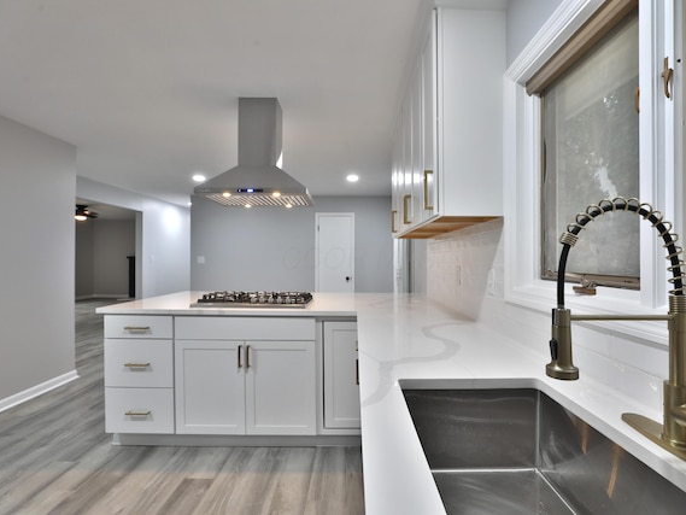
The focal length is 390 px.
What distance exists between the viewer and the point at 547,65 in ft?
4.37

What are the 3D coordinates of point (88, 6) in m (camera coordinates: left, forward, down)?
(1.13, 1.76, -1.11)

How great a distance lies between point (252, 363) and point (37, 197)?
104 inches

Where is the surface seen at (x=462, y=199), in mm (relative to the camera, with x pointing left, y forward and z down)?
(-492, 1564, -238)

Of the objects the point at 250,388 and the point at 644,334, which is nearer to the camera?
the point at 644,334

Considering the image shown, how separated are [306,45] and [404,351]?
1.67 meters

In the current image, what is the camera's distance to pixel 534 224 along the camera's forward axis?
1.48 meters

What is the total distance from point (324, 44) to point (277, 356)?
5.90 ft

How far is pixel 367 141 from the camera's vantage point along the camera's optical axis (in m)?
3.75

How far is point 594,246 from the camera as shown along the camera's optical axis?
1.16m

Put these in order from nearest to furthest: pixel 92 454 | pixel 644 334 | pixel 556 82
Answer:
pixel 644 334
pixel 556 82
pixel 92 454

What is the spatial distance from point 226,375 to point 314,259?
15.4ft

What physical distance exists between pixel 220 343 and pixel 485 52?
210cm

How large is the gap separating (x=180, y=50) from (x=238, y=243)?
5167mm

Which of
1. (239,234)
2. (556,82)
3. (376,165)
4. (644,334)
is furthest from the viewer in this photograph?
(239,234)

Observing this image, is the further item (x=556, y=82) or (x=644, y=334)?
(x=556, y=82)

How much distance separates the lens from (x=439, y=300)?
2774 mm

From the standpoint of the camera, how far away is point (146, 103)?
2817 millimetres

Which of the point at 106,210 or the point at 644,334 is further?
the point at 106,210

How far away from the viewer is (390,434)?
697 mm

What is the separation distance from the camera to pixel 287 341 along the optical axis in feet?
7.84

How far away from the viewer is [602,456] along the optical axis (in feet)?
2.38

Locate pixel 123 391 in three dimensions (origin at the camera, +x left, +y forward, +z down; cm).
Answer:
(135, 243, 83)
